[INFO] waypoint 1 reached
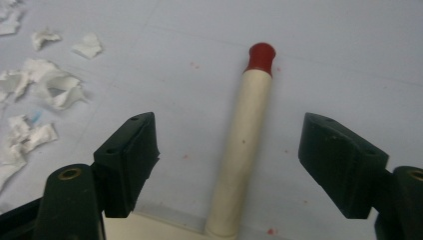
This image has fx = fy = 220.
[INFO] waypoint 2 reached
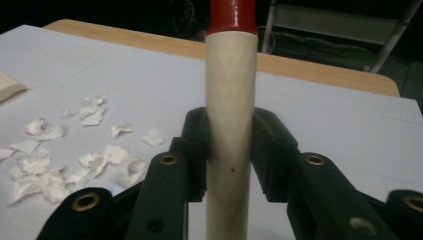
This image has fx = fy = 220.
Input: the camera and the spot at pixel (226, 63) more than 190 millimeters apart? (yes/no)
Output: No.
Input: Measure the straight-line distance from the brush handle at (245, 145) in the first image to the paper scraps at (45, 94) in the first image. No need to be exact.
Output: 174 millimeters.
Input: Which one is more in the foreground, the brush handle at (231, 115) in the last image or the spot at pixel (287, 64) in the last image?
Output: The brush handle at (231, 115) in the last image.
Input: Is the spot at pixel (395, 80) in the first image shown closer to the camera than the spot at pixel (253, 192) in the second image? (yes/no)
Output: Yes.
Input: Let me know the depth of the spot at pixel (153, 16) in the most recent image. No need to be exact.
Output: 1553 millimeters.
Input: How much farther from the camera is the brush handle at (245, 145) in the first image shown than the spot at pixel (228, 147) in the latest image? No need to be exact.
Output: 54 millimeters.
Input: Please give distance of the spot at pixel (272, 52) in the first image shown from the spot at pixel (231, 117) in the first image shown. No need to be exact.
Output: 61 millimeters.
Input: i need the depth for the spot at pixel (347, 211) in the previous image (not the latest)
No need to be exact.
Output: 72 millimeters.
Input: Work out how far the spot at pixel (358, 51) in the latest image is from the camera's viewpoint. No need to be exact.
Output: 1770 millimeters.
